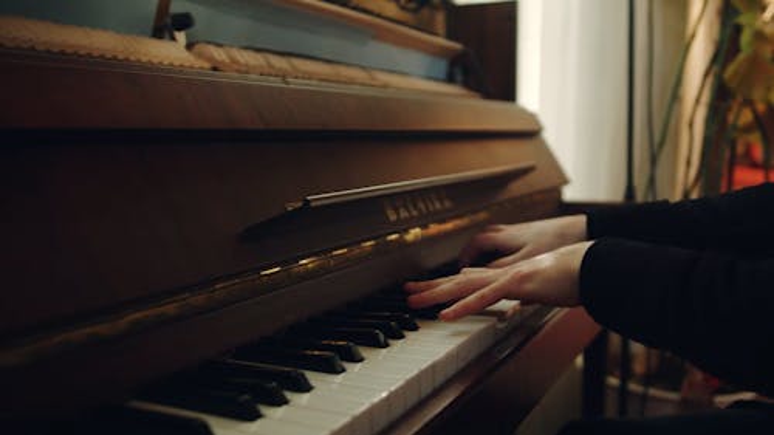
Operator: Give me the longest visible dimension of the black piano key located at (205, 400). (in centimetres) A rough figure will do. Tell me briefly.
Robot: Probably 8 cm.
